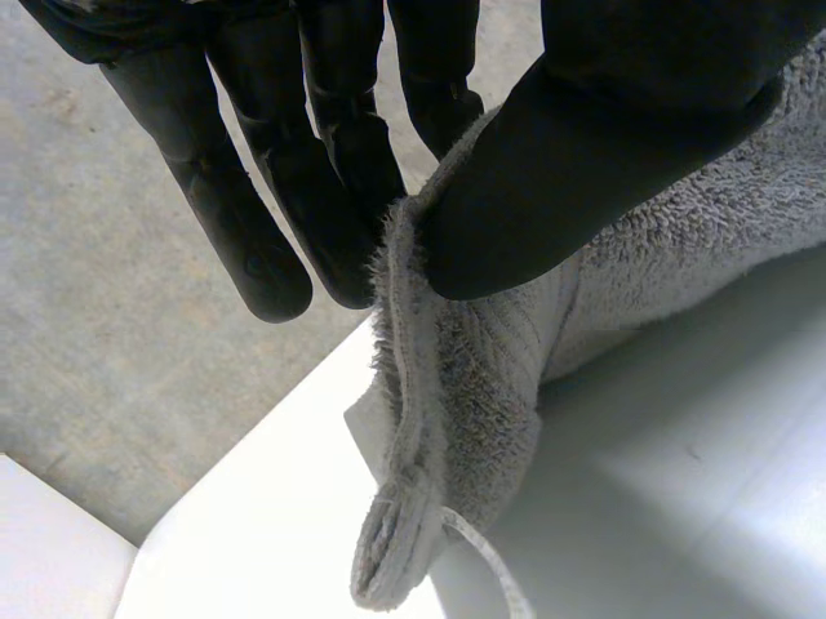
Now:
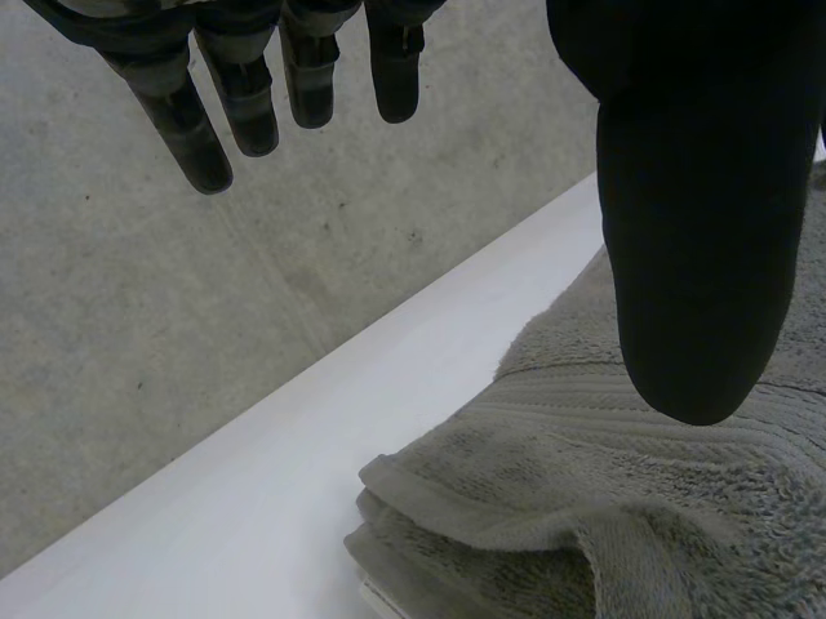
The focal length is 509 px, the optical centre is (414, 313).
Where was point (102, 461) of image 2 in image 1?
[273, 357]
